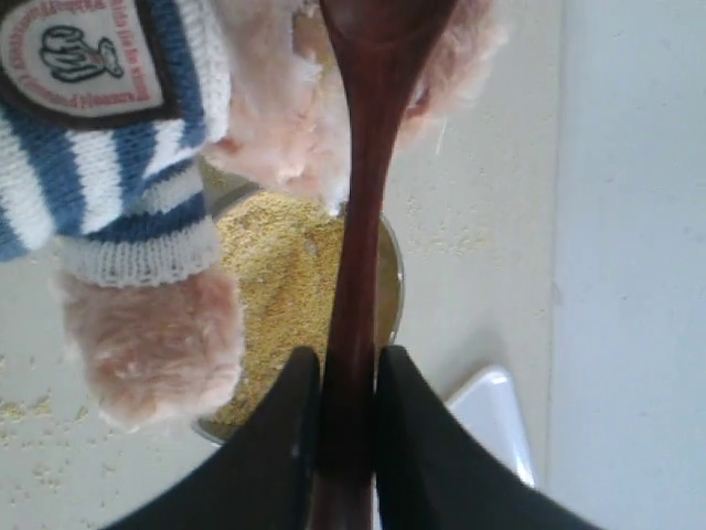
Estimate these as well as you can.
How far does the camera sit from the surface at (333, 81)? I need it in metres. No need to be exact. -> About 0.16 m
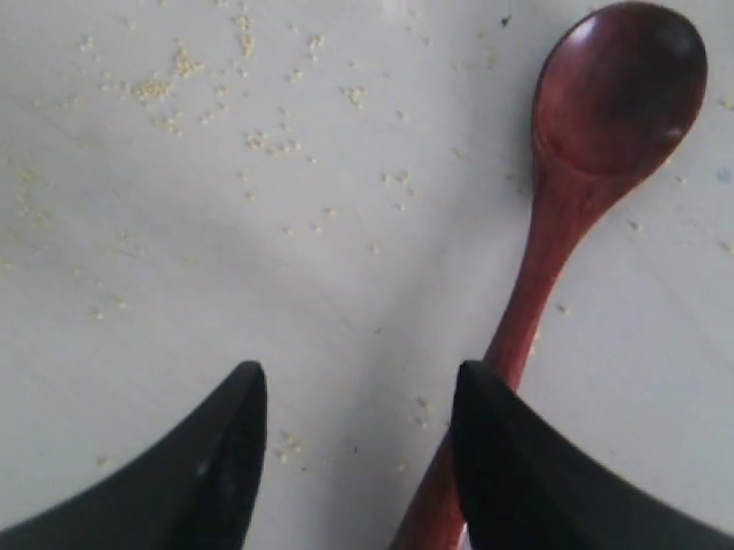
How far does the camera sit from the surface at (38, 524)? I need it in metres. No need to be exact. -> About 0.06 m
